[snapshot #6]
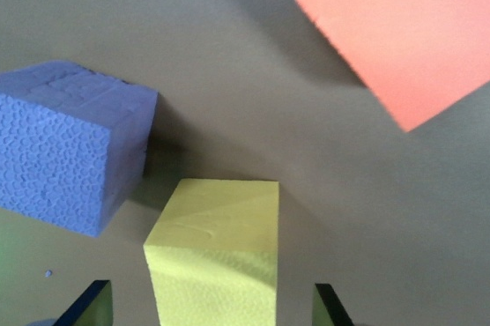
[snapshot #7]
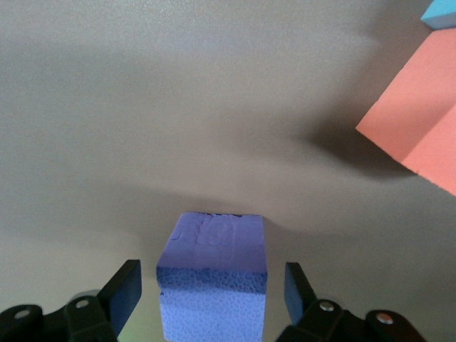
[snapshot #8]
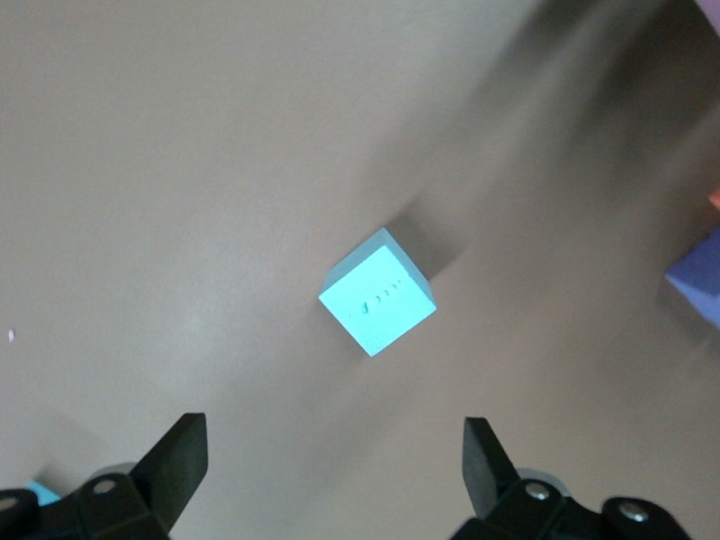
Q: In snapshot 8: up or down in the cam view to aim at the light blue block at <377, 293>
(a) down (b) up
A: (b)
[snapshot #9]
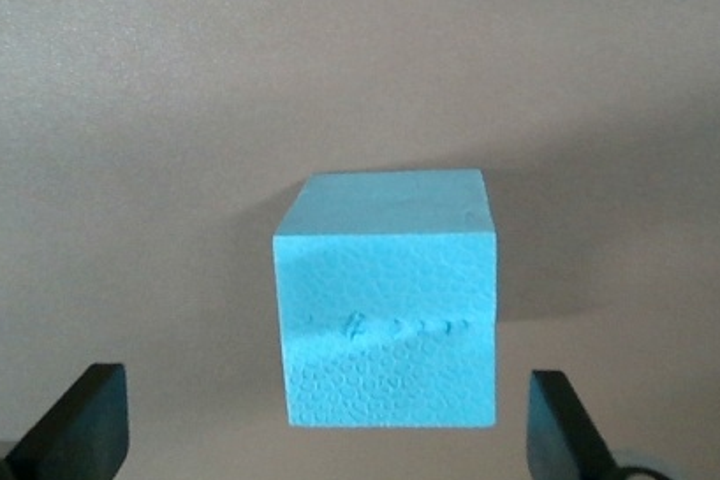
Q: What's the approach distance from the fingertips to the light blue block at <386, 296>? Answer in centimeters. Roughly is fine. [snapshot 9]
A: 2 centimetres.
